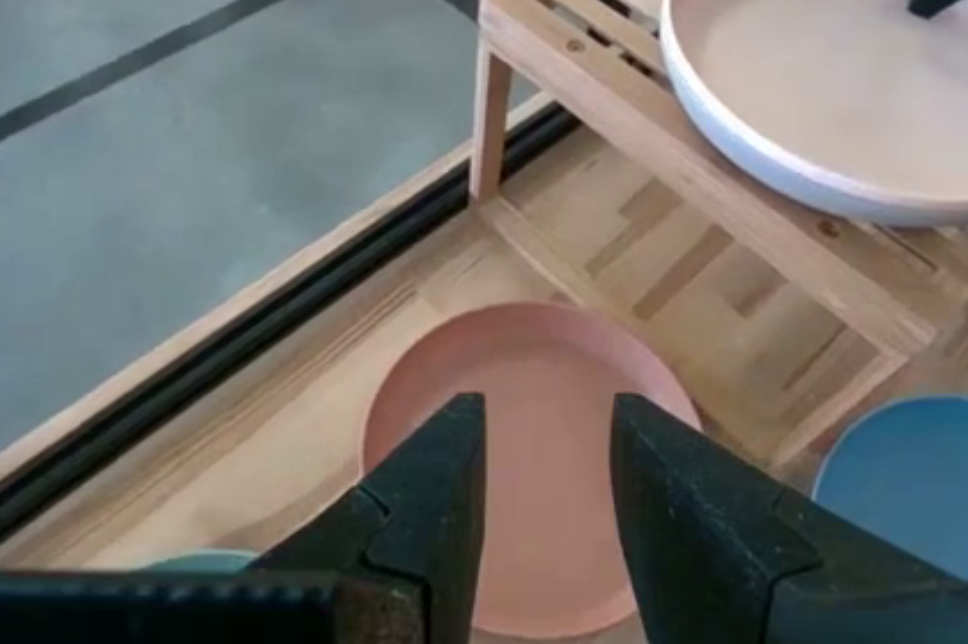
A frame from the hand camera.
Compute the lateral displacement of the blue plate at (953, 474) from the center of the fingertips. 253 millimeters right
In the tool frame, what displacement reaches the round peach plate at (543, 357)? 21 millimeters right; 133 millimeters down; 316 millimeters forward
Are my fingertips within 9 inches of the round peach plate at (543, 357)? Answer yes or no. No
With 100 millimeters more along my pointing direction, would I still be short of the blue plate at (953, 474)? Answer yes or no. Yes
